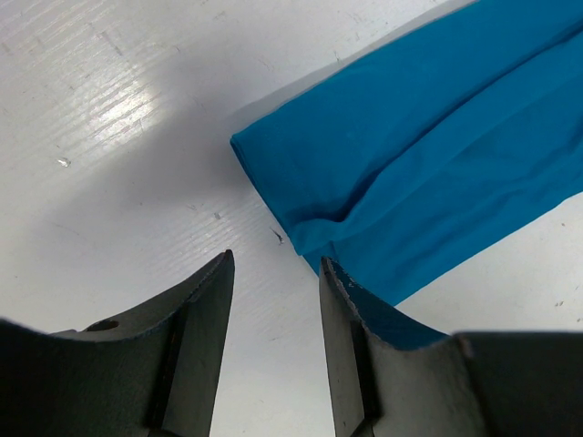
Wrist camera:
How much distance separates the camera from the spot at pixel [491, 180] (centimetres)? 24 cm
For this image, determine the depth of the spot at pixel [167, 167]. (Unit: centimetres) 19 cm
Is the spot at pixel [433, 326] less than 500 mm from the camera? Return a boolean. True
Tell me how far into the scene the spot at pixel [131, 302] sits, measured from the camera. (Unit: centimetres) 21 cm
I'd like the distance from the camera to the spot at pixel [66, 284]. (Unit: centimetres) 20 cm
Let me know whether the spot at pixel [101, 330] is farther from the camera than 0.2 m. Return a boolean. False
